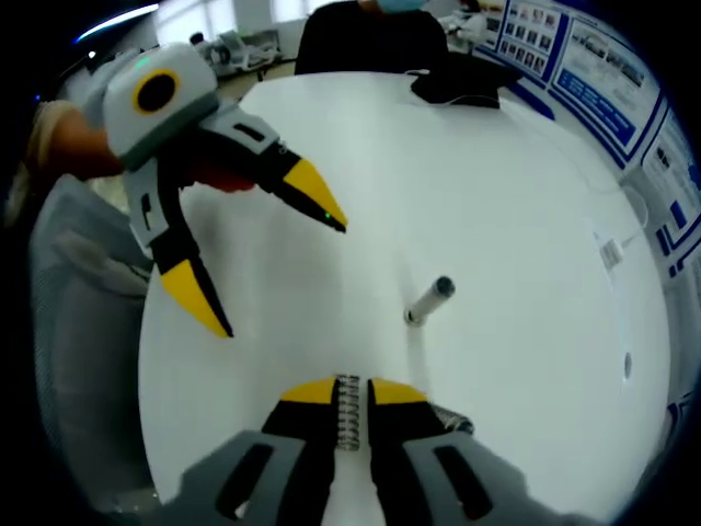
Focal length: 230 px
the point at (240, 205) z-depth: 20.1 centimetres
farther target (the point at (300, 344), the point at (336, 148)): The point at (336, 148)
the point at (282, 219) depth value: 19.3 centimetres
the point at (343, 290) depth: 16.6 centimetres
